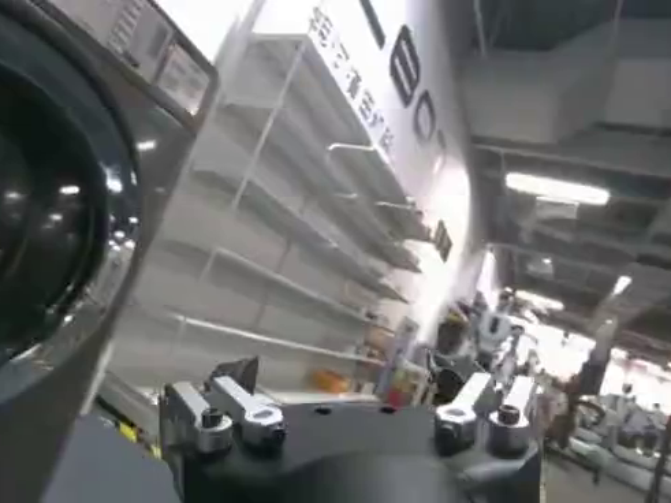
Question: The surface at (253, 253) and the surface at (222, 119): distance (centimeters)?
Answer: 79.5 centimeters

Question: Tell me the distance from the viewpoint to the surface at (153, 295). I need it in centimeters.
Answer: 190.2 centimeters

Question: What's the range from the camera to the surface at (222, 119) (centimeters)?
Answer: 194.1 centimeters

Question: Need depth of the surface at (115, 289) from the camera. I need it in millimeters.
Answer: 763 millimeters

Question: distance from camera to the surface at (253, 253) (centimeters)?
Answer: 248.6 centimeters

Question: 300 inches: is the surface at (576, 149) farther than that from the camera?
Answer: Nope

